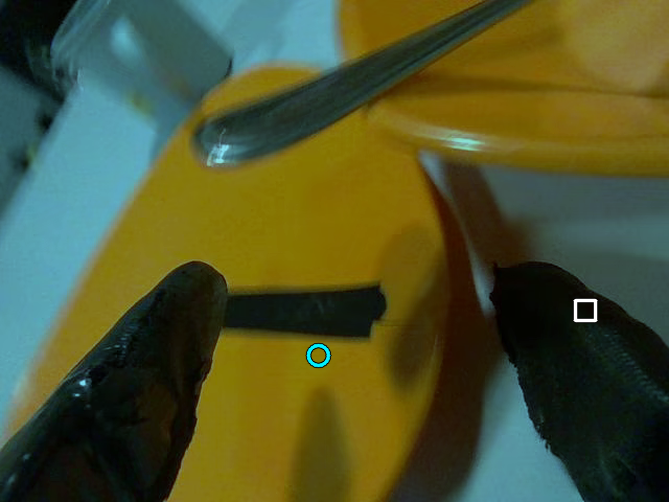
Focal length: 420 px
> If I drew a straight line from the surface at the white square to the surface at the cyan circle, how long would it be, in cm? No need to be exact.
7 cm.
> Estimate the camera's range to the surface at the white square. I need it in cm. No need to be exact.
7 cm.
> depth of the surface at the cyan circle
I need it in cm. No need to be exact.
12 cm.
